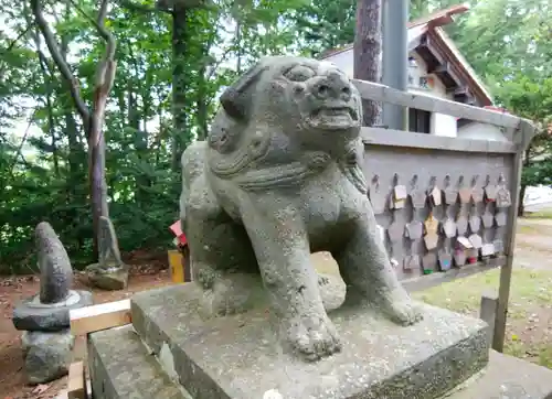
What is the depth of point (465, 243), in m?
2.123
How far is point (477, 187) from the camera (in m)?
2.164
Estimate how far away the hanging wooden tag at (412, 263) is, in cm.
193.1
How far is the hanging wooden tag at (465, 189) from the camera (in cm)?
209.4
